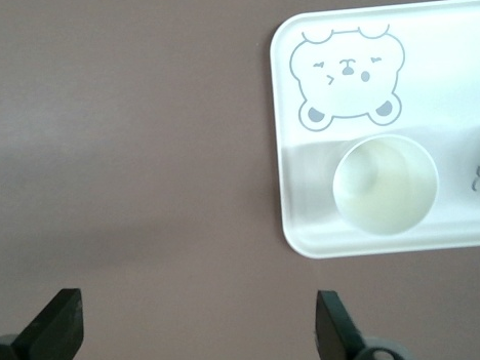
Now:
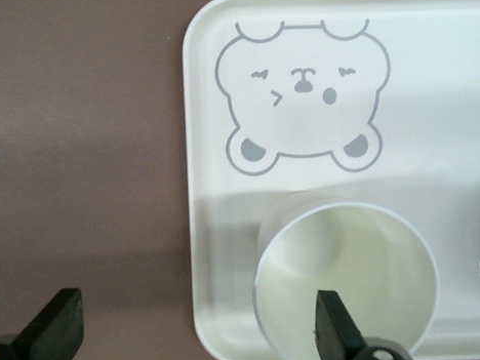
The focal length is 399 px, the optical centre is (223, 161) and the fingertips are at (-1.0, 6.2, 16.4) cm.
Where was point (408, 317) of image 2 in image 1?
[419, 205]
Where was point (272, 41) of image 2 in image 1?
[326, 42]
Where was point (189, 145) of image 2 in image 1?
[276, 113]
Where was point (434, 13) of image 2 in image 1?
[433, 17]
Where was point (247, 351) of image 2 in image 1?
[317, 248]
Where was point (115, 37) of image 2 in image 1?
[223, 46]
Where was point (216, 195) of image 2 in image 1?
[293, 145]
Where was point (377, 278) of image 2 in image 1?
[402, 191]
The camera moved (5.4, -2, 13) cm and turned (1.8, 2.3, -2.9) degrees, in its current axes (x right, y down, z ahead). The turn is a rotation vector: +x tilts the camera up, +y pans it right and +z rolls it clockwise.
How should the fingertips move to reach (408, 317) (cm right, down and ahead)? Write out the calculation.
In image 1: (419, 205)
Lens distortion: small
With the camera's turn undone = (419, 205) rotated by (-1.8, -2.3, 2.9) degrees = (398, 226)
Parallax in y = 226 - 317 = -91 px
Pixels from centre = 226 - 161 = 65 px
Depth = (focal length * move down - pixels from centre * move ahead) / parallax = (399 * (-2) - 65 * 13) / (-91) = (-798 - 845) / (-91) = -1643 / (-91) = 18.1 cm
Right of the camera = (x - centre x) * depth / focal length = (408 - 223) * 18.1 / 399 = 8.4 cm
Down from the camera = (y - centre y) * depth / focal length = (317 - 161) * 18.1 / 399 = 7.1 cm
From the fingertips = (right, down, depth) - fingertips = (8.4, 7.1, 18.1) - (-1.0, 6.2, 16.4) = (9.4, 0.9, 1.7) cm
Between the fingers? no
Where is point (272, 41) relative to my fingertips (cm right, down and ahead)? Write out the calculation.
In image 1: (326, 42)
Lens distortion: small
With the camera's turn undone = (326, 42) rotated by (-1.8, -2.3, 2.9) degrees = (314, 61)
Parallax in x = 314 - 272 = 42 px
Pixels from centre = 314 - 223 = 91 px
Depth = (focal length * move right - pixels from centre * move ahead) / parallax = (399 * 5.4 - 91 * 13) / 42 = (2154.6 - 1183) / 42 = 971.6 / 42 = 23.1 cm
Right of the camera = (x - centre x) * depth / focal length = (272 - 223) * 23.1 / 399 = 2.8 cm
Down from the camera = (y - centre y) * depth / focal length = (41 - 161) * 23.1 / 399 = -6.9 cm
From the fingertips = (right, down, depth) - fingertips = (2.8, -6.9, 23.1) - (-1.0, 6.2, 16.4) = (3.8, -13.1, 6.7) cm
Between the fingers? no
